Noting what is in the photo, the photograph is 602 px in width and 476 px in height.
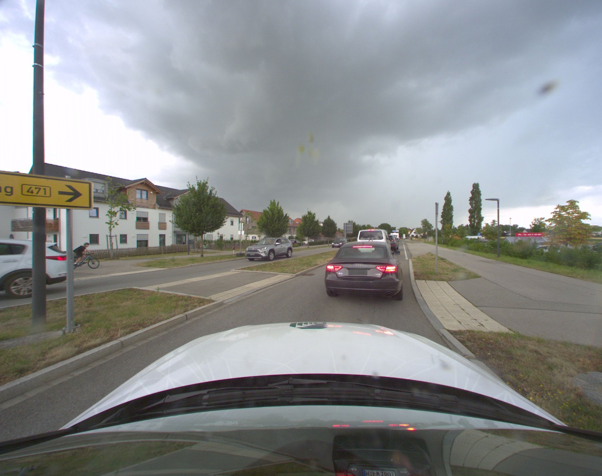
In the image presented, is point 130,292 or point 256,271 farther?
point 256,271

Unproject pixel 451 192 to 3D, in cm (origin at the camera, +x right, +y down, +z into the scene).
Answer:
(4499, -1341, 6929)

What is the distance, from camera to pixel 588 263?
11864 millimetres

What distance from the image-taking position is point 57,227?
23.3 m

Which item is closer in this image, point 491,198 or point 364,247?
point 364,247

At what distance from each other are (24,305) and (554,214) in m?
29.7

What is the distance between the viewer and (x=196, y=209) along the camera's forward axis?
19.0 m

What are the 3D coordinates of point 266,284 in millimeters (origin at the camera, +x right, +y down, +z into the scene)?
(-1286, 1569, 7562)

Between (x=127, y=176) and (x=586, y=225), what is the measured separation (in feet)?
86.0

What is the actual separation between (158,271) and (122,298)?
660 centimetres

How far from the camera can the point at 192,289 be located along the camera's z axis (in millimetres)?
6726

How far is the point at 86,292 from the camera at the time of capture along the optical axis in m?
6.69

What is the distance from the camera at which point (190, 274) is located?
406 inches

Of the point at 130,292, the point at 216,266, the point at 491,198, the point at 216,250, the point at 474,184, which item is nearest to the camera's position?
the point at 130,292

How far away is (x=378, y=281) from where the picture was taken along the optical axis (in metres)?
4.67

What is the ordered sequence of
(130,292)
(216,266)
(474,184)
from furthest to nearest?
(474,184)
(216,266)
(130,292)

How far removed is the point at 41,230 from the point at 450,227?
8436 cm

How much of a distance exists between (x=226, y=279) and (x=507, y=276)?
986 centimetres

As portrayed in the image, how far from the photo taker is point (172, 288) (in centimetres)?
693

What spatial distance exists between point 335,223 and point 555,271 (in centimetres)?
4367

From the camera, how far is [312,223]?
136ft

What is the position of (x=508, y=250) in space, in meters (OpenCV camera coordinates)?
(17.82, 1.21, 19.77)

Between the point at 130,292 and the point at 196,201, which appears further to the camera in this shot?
the point at 196,201
